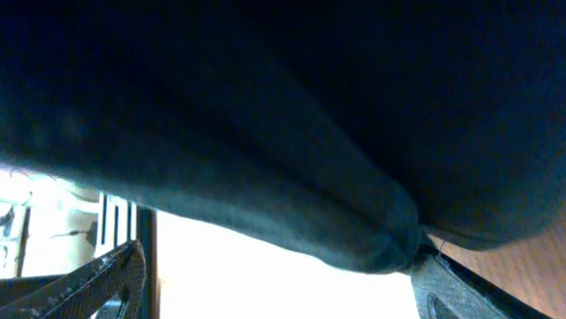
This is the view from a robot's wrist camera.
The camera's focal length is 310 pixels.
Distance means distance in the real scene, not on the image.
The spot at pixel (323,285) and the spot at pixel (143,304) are 17.2 cm apart.
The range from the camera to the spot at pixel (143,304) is 28.4 cm.
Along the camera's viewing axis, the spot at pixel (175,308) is 27.9 cm out.
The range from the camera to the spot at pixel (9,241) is 211.2 cm.
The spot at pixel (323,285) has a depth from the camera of 22.4 cm.
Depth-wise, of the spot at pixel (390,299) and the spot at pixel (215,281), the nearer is the spot at pixel (390,299).
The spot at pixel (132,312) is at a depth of 9.1 cm.
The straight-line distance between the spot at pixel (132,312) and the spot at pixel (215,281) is 18.7 cm.
